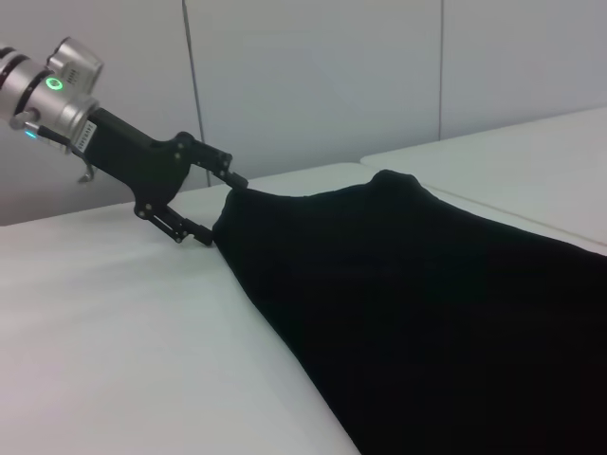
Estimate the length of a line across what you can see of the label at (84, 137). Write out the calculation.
Real size ≈ 2.6 cm
Edges: (78, 149), (92, 123)
Apparent size = √((92 − 78)² + (149 − 123)²) = 30 px
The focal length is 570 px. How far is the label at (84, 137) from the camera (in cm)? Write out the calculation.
Depth = focal length × real size ÷ apparent size = 570 × 2.6 ÷ 30 = 49.4 cm
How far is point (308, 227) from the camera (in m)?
0.582
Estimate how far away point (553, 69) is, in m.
1.027
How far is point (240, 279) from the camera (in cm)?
48.8
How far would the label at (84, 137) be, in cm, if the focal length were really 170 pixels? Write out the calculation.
Depth = focal length × real size ÷ apparent size = 170 × 2.6 ÷ 30 = 14.7 cm
